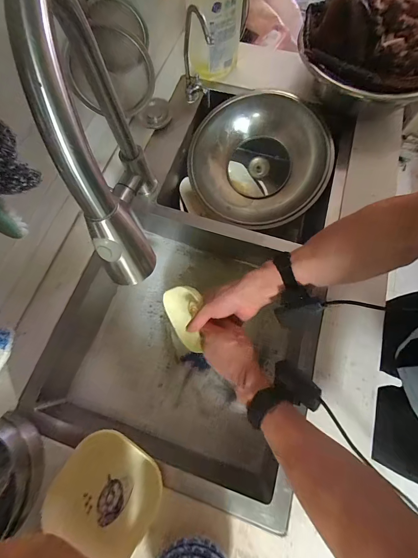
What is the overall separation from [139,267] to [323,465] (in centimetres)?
29.1

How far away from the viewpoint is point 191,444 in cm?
57.8

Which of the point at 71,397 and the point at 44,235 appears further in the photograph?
the point at 71,397

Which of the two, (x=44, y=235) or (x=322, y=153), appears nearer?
(x=44, y=235)

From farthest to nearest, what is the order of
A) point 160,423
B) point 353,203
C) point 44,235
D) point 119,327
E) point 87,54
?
point 353,203
point 119,327
point 160,423
point 44,235
point 87,54

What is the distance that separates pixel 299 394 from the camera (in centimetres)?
42.7

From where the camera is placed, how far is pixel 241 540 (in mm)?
452

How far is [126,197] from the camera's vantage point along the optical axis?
49.9cm

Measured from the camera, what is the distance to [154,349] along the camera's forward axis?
636mm

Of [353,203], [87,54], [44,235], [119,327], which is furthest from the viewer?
[353,203]

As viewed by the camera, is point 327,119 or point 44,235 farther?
point 327,119

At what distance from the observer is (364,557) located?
0.938 feet

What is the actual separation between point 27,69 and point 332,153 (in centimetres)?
59.3

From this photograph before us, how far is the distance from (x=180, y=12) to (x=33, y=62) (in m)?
0.562

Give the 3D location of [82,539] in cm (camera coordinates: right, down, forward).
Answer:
(-16.4, 32.9, 43.5)

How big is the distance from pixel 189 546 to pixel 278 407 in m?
0.187

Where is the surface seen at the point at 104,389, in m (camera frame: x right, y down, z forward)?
(-0.203, 0.207, 0.607)

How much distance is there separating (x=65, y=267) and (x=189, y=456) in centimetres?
40.4

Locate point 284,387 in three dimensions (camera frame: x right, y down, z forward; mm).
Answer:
(106, 146, 432)

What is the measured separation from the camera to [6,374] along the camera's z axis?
0.292 metres

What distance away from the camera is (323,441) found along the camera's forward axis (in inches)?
14.63

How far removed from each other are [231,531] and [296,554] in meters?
0.090

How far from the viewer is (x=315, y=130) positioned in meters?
0.584
